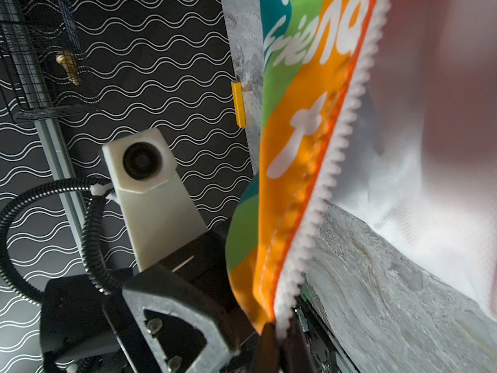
**Is the target, the white zipper teeth @ <348, 112>, left or right of where the fingers are?
A: left B: right**
B: right

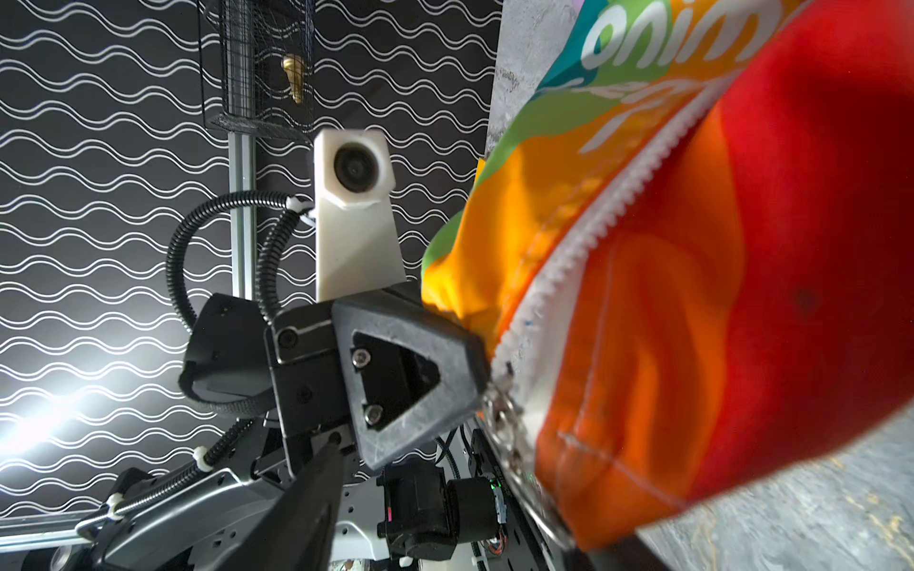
**Is the target, the white zipper teeth @ <593, 222>, left or right of where the fingers are?
A: left B: right**
B: right

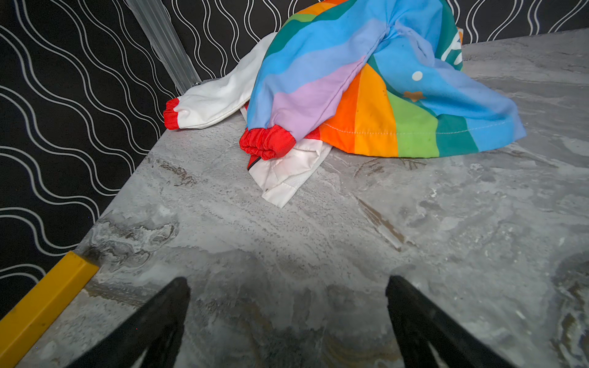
**Is the target, the jacket @ <383, 95>, left or right of where the fingers are?
A: left B: right**
B: right

